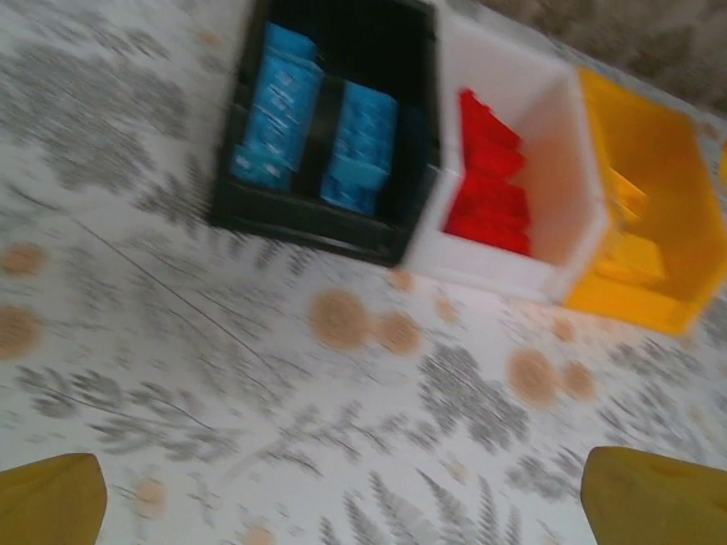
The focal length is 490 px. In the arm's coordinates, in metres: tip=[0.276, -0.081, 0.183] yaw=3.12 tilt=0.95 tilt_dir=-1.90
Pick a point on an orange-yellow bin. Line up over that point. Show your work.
Orange-yellow bin: pixel (656, 270)
Going straight down, the gripper lands at: (210, 501)
Offset right in the image ≈ 0.325 m
Offset up in the image ≈ 0.168 m
Image right, in the arm's axes = (cos(yaw), sin(yaw)) = (cos(3.12), sin(3.12)) = (-1.000, 0.022)
Image up, in the arm's axes = (-sin(yaw), cos(yaw)) = (-0.022, -1.000)
Move = offset right × image right + offset up × image up = 0.325 × (-1.000, 0.022) + 0.168 × (-0.022, -1.000) = (-0.329, -0.161) m
Goal = tip + move = (0.276, -0.081) + (-0.329, -0.161) = (-0.053, -0.242) m
Length of the move = √((-0.329)² + (-0.161)²) = 0.366 m
Lined up already (within 0.02 m)? 0.366 ≥ 0.02, so no
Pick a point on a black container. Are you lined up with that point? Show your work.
Black container: pixel (375, 40)
Going straight down, the gripper lands at: (210, 501)
Offset right in the image ≈ 0.078 m
Offset up in the image ≈ 0.300 m
Image right, in the arm's axes = (cos(yaw), sin(yaw)) = (cos(3.12), sin(3.12)) = (-1.000, 0.022)
Image up, in the arm's axes = (-sin(yaw), cos(yaw)) = (-0.022, -1.000)
Move = offset right × image right + offset up × image up = 0.078 × (-1.000, 0.022) + 0.300 × (-0.022, -1.000) = (-0.085, -0.298) m
Goal = tip + move = (0.276, -0.081) + (-0.085, -0.298) = (0.191, -0.379) m
Length of the move = √((-0.085)² + (-0.298)²) = 0.310 m
Lined up (within 0.02 m)? 0.310 ≥ 0.02, so no
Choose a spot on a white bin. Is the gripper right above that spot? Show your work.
White bin: pixel (530, 88)
Going straight down, the gripper lands at: (210, 501)
Offset right in the image ≈ 0.207 m
Offset up in the image ≈ 0.295 m
Image right, in the arm's axes = (cos(yaw), sin(yaw)) = (cos(3.12), sin(3.12)) = (-1.000, 0.022)
Image up, in the arm's axes = (-sin(yaw), cos(yaw)) = (-0.022, -1.000)
Move = offset right × image right + offset up × image up = 0.207 × (-1.000, 0.022) + 0.295 × (-0.022, -1.000) = (-0.213, -0.290) m
Goal = tip + move = (0.276, -0.081) + (-0.213, -0.290) = (0.063, -0.371) m
Length of the move = √((-0.213)² + (-0.290)²) = 0.360 m
Lined up (within 0.02 m)? 0.360 ≥ 0.02, so no
